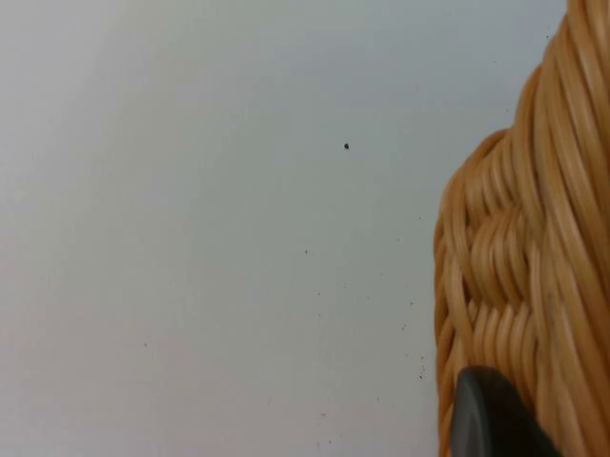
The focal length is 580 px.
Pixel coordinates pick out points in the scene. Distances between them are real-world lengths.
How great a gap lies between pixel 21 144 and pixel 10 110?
13 millimetres

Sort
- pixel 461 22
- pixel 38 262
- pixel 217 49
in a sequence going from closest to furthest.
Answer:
1. pixel 38 262
2. pixel 217 49
3. pixel 461 22

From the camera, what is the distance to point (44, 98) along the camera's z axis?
0.698 feet

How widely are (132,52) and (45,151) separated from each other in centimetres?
5.3

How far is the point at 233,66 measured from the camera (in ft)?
0.817

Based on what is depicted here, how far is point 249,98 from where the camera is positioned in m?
0.249

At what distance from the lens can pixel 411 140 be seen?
11.05 inches

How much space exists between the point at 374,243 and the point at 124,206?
0.348 feet

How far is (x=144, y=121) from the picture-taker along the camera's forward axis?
22.7 centimetres

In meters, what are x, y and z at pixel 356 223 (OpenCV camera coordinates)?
(0.021, -0.007, 0.258)

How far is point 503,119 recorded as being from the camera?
30.9cm

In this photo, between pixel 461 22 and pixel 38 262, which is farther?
pixel 461 22

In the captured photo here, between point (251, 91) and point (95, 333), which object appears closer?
point (95, 333)

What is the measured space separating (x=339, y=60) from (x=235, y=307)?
5.00 inches

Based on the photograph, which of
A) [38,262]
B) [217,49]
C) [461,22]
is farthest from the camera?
[461,22]

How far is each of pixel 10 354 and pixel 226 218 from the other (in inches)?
3.50

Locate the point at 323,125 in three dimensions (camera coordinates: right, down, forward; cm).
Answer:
(0.7, -5.1, 26.2)

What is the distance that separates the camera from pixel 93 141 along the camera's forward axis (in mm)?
217

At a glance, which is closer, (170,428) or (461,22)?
(170,428)

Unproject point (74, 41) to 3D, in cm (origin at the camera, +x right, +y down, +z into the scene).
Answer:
(-8.8, -7.4, 22.2)

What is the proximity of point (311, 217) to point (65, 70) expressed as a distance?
0.110 metres

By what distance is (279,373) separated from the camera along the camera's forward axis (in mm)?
229

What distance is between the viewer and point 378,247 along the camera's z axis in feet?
0.844
